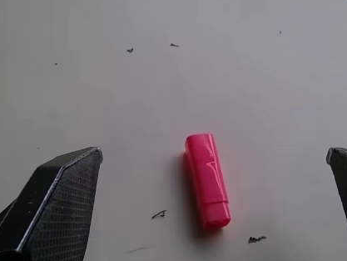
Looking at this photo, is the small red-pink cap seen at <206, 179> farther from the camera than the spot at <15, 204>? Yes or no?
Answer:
yes
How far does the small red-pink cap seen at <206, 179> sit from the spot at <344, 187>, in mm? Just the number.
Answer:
40
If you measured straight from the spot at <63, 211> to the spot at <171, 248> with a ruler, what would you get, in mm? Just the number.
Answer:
46
